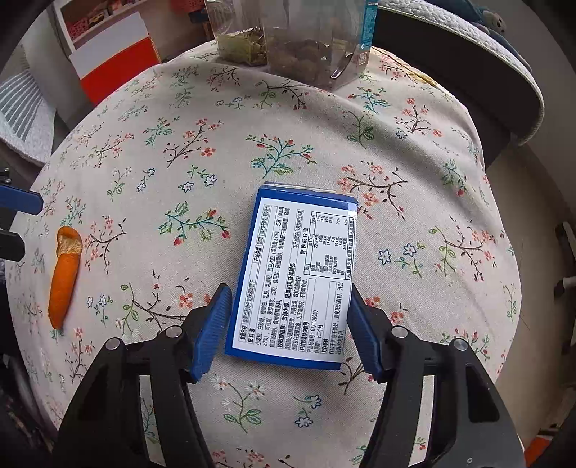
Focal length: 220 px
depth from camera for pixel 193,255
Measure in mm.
The depth is 138 millimeters.
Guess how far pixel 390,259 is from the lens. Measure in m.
0.134 meters from the camera.
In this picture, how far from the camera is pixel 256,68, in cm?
About 21.0 centimeters.
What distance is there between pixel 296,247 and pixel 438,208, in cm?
My estimate is 12.2 centimeters.
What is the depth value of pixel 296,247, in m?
I'd say 0.117 meters.
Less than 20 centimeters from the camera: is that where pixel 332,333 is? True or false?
True.
